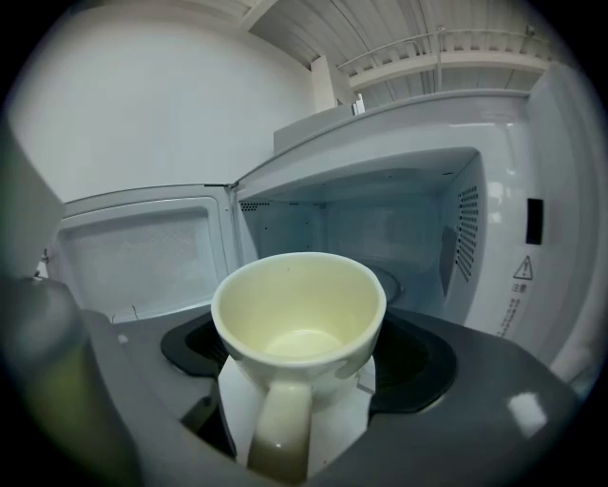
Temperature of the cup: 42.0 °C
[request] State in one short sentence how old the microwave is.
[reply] The photo can't show how old the microwave is.
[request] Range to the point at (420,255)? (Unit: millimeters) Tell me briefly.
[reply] It's roughly 255 millimeters from the lens.
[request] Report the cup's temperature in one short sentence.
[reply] The cup's temperature is 42.0 °C.
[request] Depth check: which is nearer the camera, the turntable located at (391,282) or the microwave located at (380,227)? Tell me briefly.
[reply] Pretty sure it's the turntable.
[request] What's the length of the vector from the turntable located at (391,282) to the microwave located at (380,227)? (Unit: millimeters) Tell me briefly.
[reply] It comes to 129 millimeters.
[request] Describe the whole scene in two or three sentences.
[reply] A gripper holds a cream-coloured cup with its handle pointing toward the camera. Behind it is a white microwave with its door open, set against a pale wall. Beams and a corrugated ceiling are visible above.
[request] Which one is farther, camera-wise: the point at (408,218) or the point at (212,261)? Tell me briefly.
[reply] The point at (408,218) is further away.
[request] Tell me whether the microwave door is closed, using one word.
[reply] No
